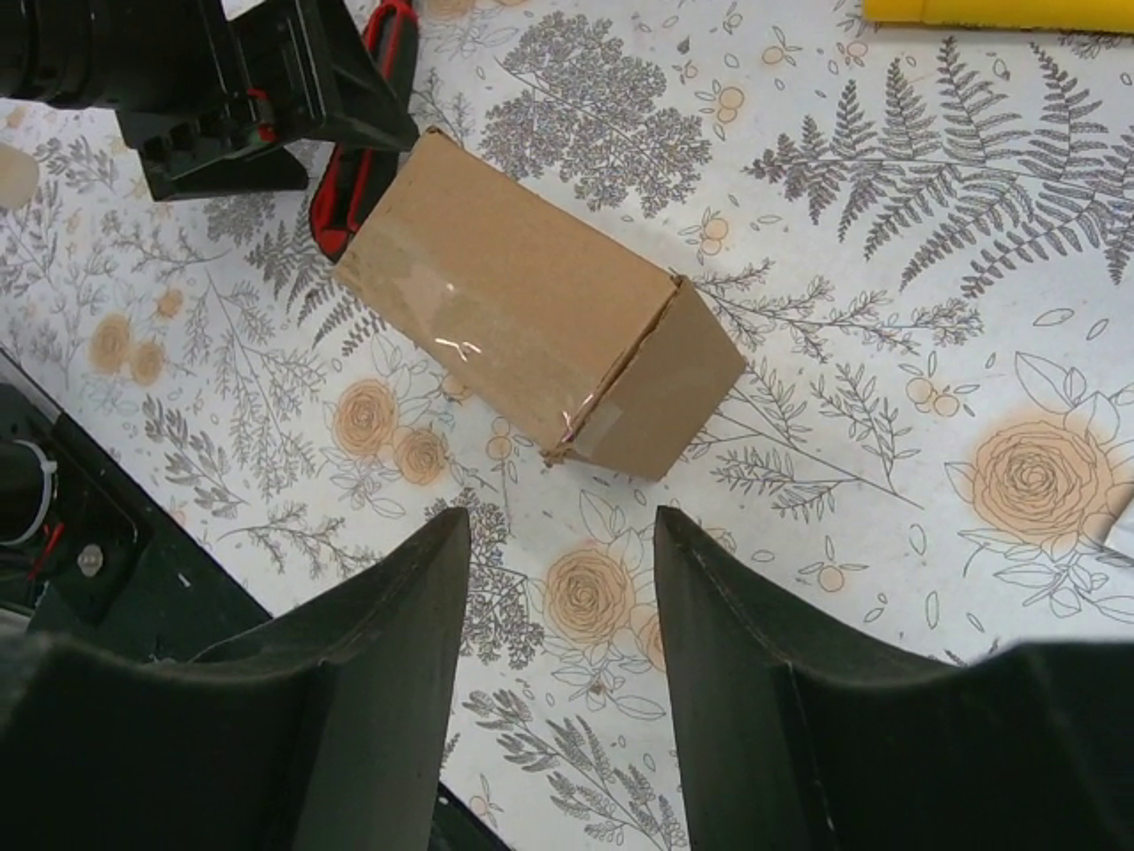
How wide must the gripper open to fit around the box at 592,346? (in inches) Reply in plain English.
Roughly 2.3 inches.
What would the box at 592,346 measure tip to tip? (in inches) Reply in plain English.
About 5.6 inches.
